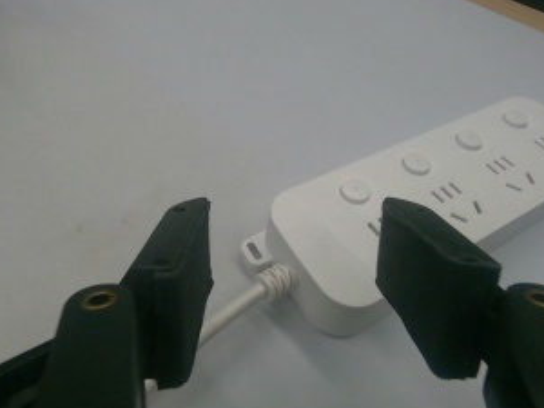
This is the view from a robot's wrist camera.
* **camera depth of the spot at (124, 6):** 35.3 centimetres
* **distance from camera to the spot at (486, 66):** 33.6 centimetres
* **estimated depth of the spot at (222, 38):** 32.9 centimetres
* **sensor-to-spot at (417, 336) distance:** 8.5 centimetres
